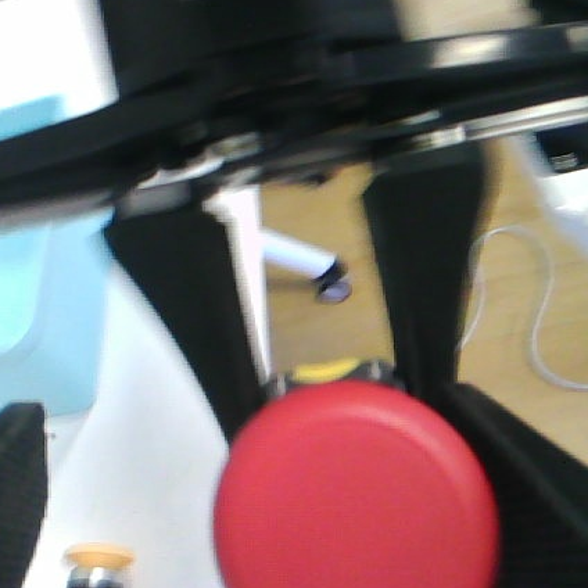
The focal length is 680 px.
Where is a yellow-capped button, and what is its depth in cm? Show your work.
Position in the image: (99, 569)
Edges: (70, 569), (129, 569)
Span in the image = 129 − 70 = 59 px
Real span ≈ 2.8 cm
Depth = focal length × real span / span in the image = 680 × 2.8 / 59 = 32.3 cm
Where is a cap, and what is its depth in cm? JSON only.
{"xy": [355, 491], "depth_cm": 8.7}
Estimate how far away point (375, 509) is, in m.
0.087
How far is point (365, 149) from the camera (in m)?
0.151
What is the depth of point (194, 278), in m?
0.161
